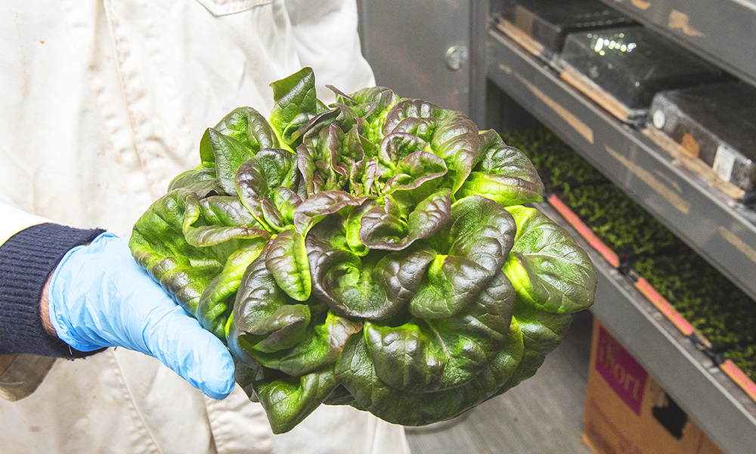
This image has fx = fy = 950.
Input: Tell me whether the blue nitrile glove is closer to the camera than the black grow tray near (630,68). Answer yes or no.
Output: yes
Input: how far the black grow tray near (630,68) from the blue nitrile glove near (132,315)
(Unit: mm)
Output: The distance is about 703 mm.
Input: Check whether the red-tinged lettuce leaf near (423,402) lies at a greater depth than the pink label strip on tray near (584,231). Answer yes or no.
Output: no
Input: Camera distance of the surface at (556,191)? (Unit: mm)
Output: 1363 mm.
